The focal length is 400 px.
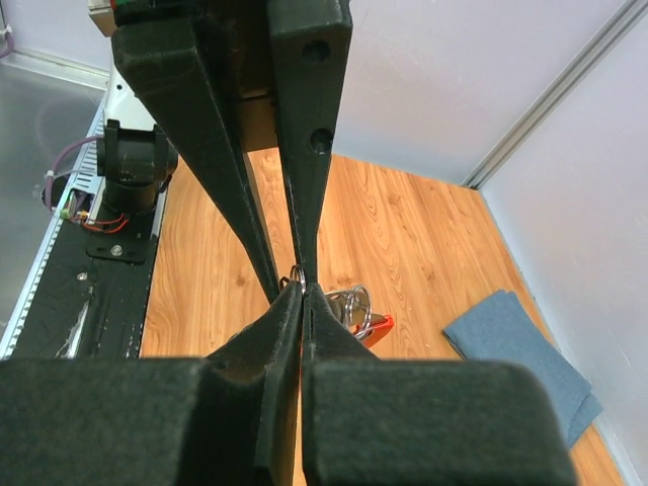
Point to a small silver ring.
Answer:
(296, 271)

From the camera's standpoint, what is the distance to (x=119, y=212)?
1.740 feet

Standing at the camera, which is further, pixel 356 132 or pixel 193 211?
pixel 356 132

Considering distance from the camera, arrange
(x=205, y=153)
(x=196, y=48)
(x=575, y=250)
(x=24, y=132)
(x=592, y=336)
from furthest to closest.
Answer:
(x=575, y=250), (x=592, y=336), (x=24, y=132), (x=205, y=153), (x=196, y=48)

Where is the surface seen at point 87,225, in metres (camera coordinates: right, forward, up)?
(-0.303, 0.507, 0.020)

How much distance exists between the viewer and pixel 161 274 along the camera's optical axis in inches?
20.20

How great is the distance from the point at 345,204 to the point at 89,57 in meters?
0.525

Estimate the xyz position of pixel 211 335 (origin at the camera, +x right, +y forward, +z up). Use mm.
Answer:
(-137, 489, -118)

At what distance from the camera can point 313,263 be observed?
0.163 meters

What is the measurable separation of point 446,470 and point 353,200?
2.441 feet

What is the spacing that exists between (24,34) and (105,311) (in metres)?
0.527

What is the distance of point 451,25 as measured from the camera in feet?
2.339

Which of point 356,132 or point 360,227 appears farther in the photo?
point 356,132

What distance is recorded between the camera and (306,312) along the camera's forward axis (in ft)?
0.370

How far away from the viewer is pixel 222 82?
0.423 ft

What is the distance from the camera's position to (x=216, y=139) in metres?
0.125

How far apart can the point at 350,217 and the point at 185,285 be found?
0.332 metres

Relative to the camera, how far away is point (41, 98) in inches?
24.54
